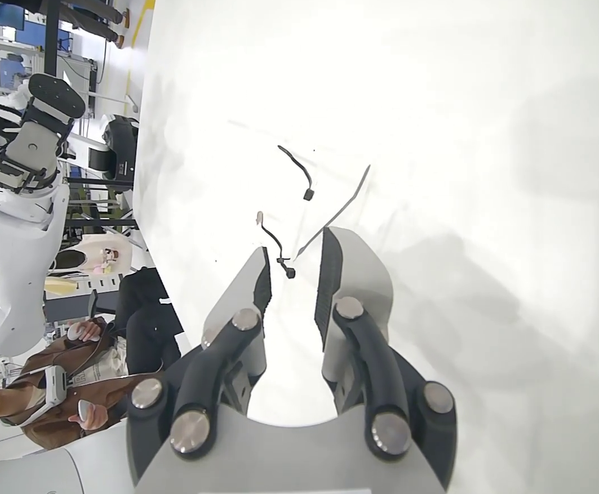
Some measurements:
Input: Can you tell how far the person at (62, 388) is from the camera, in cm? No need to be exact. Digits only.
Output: 98
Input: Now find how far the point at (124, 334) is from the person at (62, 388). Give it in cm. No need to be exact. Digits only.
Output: 26
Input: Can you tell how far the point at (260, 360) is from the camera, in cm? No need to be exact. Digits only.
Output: 8
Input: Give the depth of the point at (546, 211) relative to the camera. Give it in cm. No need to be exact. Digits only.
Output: 10
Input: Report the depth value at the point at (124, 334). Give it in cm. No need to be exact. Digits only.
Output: 111
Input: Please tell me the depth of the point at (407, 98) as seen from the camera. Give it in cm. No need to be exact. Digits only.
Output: 13
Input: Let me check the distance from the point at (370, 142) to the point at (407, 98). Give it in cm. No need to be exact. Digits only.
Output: 3
